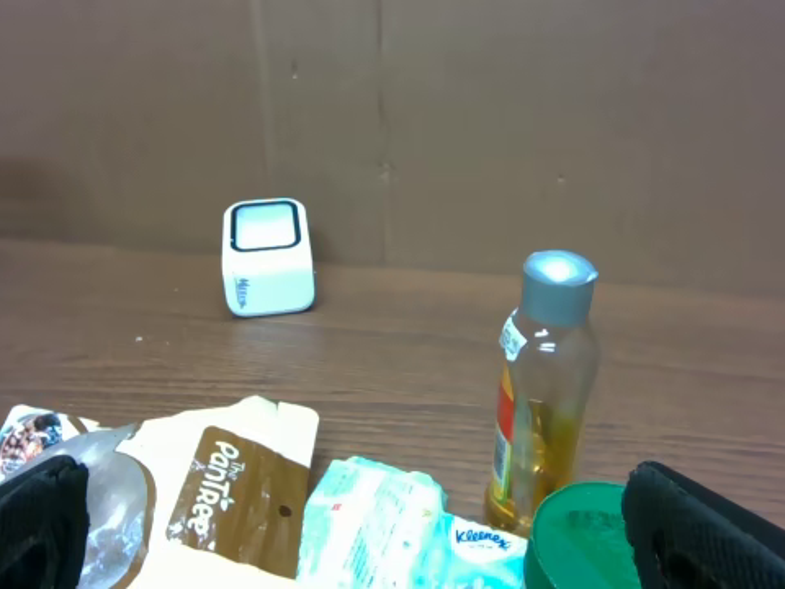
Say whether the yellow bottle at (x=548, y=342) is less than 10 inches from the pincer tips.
yes
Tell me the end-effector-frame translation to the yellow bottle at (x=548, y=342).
right by 3.1 inches, down by 1.9 inches and forward by 5.4 inches
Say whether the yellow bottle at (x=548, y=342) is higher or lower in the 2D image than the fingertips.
higher
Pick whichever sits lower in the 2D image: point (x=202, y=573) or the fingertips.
point (x=202, y=573)
